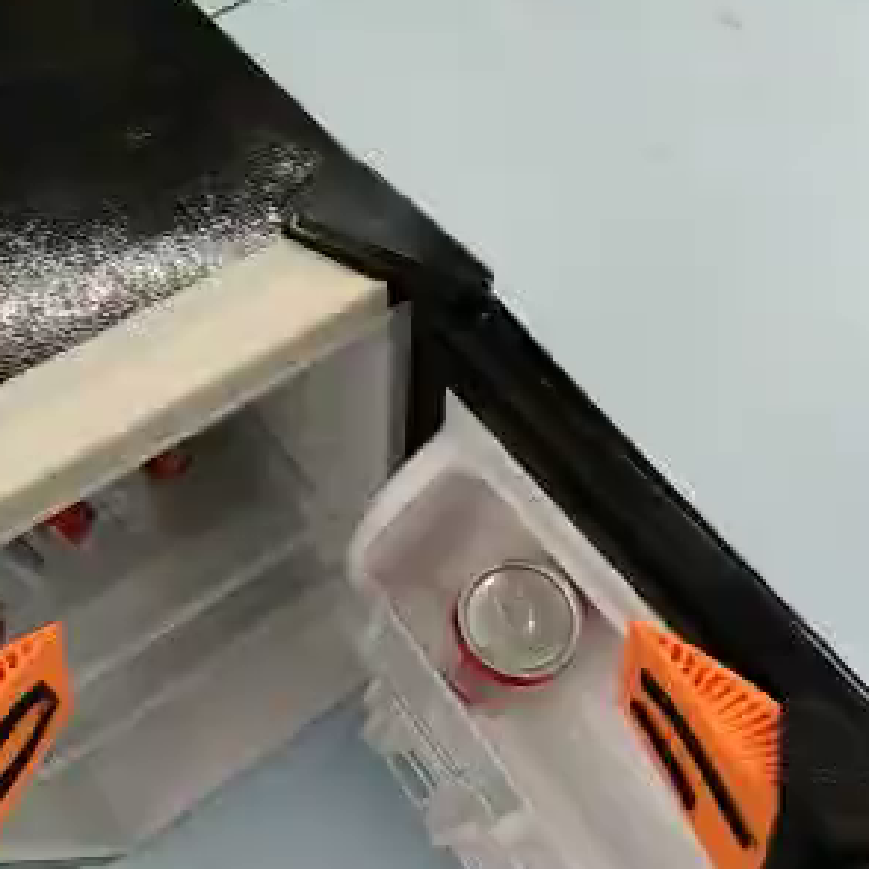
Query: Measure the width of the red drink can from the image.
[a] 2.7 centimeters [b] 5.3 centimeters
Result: [b]
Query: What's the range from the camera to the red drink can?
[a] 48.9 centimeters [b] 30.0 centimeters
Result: [b]
